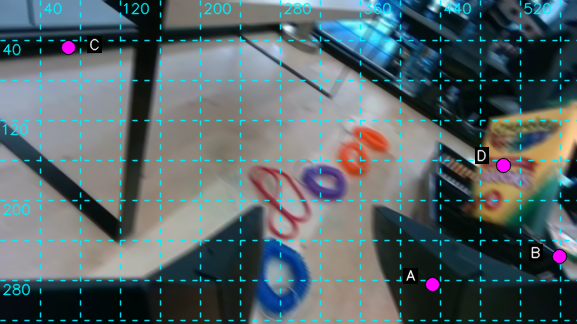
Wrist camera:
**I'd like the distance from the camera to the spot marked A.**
0.069 metres.

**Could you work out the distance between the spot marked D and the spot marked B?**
0.138 metres.

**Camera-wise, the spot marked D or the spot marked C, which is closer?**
The spot marked D.

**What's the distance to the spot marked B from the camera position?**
0.286 metres.

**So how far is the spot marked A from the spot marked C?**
0.379 metres.

